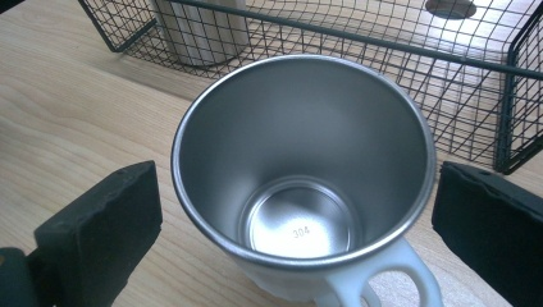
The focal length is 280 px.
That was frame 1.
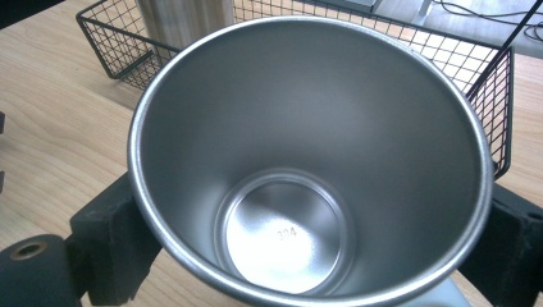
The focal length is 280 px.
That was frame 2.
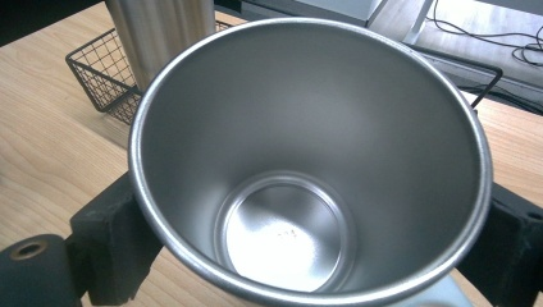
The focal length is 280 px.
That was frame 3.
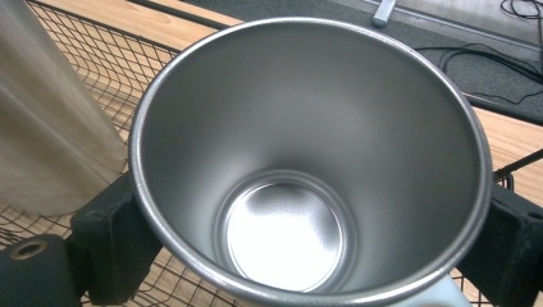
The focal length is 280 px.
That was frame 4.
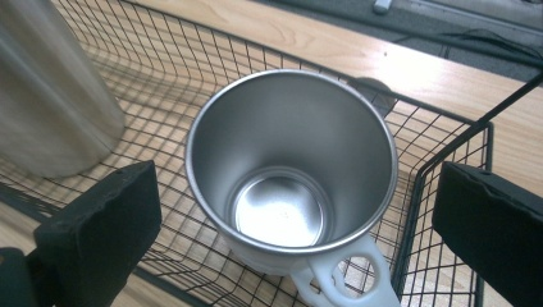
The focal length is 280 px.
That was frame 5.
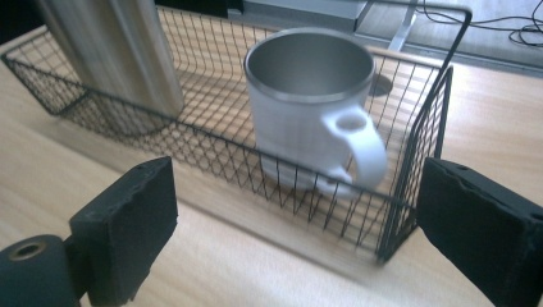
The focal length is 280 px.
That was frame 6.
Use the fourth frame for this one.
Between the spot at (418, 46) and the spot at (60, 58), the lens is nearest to the spot at (60, 58).
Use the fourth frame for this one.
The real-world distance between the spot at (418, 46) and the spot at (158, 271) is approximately sixty inches.
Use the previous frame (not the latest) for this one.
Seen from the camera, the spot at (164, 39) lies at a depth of twelve inches.
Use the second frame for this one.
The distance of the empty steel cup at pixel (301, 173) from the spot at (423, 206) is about two inches.
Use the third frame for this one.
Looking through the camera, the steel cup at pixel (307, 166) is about five inches away.
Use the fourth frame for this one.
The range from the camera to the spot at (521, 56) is fifty-two inches.
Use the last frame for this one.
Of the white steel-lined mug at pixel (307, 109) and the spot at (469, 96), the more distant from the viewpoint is the spot at (469, 96).
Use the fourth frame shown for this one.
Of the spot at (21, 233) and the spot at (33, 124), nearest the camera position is the spot at (33, 124).
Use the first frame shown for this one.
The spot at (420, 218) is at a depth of seven inches.
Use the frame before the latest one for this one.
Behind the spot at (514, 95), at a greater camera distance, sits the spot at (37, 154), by two inches.
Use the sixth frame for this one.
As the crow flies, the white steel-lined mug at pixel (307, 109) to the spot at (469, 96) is ten inches.
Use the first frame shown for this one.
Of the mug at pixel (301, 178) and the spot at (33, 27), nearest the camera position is the mug at pixel (301, 178).
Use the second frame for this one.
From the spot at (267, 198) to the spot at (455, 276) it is six inches.
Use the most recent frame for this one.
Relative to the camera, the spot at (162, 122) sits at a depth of eleven inches.
